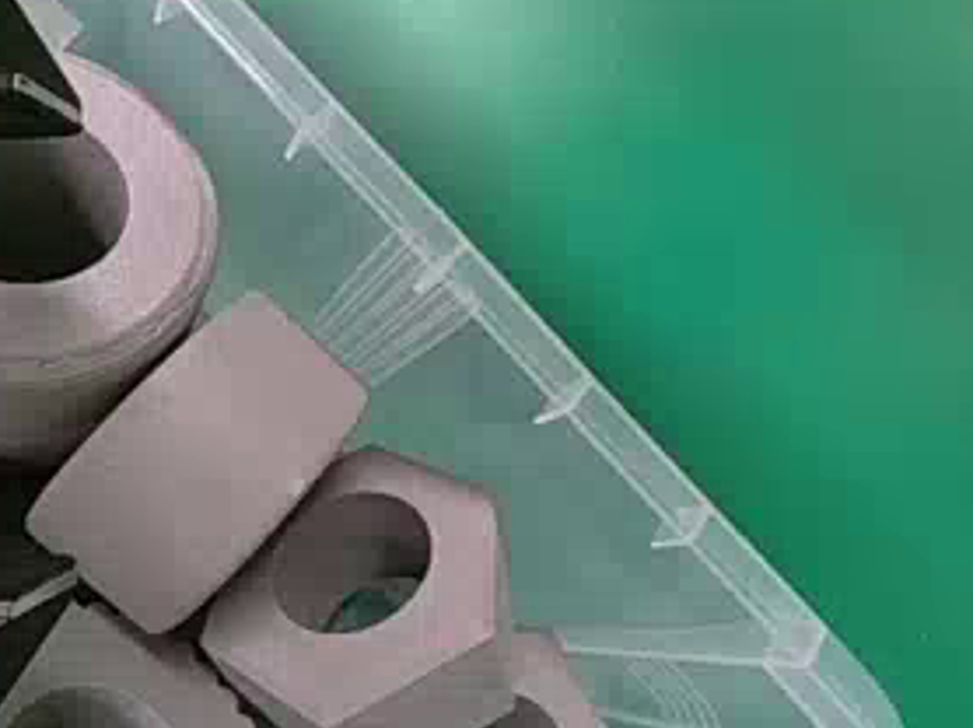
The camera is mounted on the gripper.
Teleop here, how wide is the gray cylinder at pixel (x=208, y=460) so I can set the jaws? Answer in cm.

4.9 cm.

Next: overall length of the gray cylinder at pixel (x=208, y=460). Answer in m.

0.084 m.

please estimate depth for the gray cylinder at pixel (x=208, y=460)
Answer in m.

0.189 m.

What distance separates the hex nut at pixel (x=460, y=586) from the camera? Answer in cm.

21.4 cm.

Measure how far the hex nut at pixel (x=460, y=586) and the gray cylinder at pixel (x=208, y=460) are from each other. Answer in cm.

8.0 cm.

